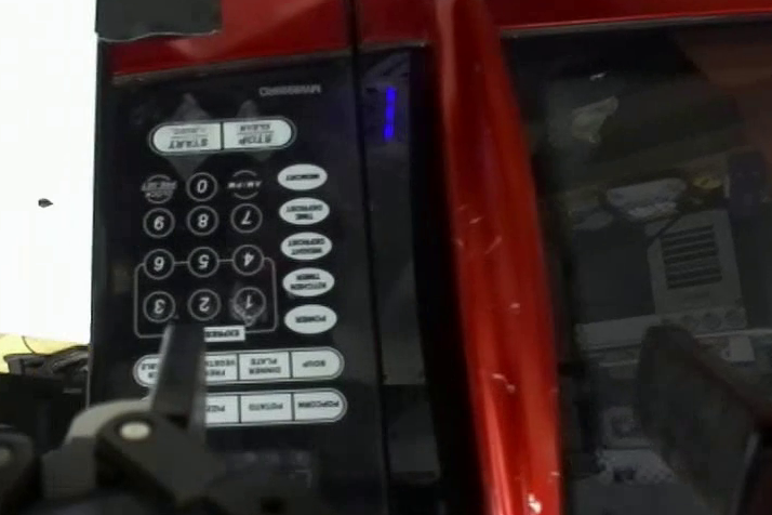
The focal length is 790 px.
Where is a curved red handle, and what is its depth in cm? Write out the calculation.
Location: (491, 196)
Edge pixels: (453, 256), (542, 246)
Size in the image = √((542 − 453)² + (256 − 246)²) = 90 px
True size ≈ 2.7 cm
Depth = focal length × true size ÷ size in the image = 790 × 2.7 ÷ 90 = 23.7 cm
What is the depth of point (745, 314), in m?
0.271
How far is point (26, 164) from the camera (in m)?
0.565
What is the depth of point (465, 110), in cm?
25.6
